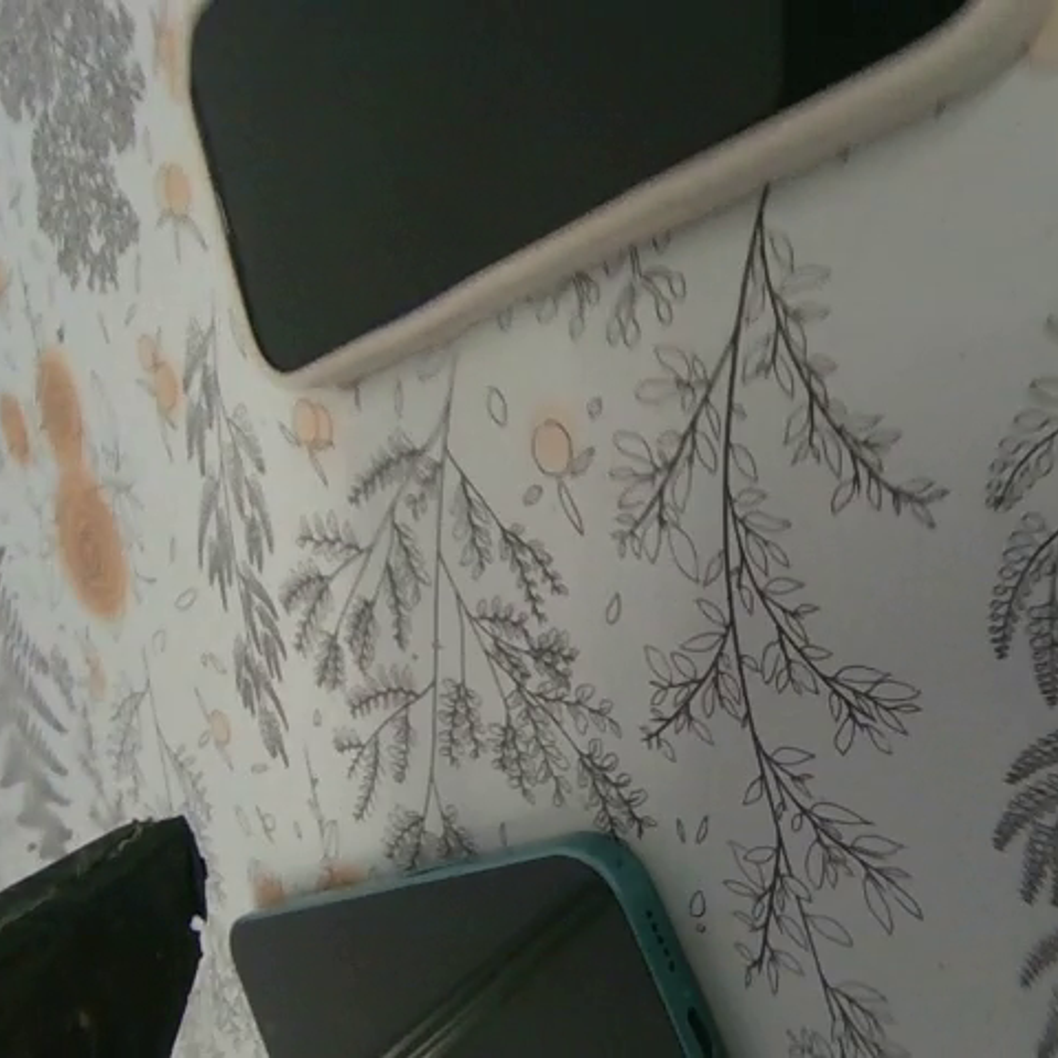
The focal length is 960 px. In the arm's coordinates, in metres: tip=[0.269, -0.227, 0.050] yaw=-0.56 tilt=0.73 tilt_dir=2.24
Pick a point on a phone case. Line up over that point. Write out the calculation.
Phone case: at (964, 54)
Where the gripper would land: (865, 724)
Error right in the image ≈ 0.011 m
Error up in the image ≈ 0.081 m
Image right, in the arm's axes = (cos(yaw), sin(yaw)) = (cos(-0.56), sin(-0.56)) = (0.847, -0.531)
Image up, in the arm's axes = (-sin(yaw), cos(yaw)) = (0.531, 0.847)
Move = error right · image right + error up · image up = 0.011 · (0.847, -0.531) + 0.081 · (0.531, 0.847) = (0.052, 0.063) m
Goal = tip + move = (0.269, -0.227) + (0.052, 0.063) = (0.321, -0.164) m
Length of the move = √(0.052² + 0.063²) = 0.082 m
Lined up to begin with (within 0.02 m)? 0.082 ≥ 0.02, so no
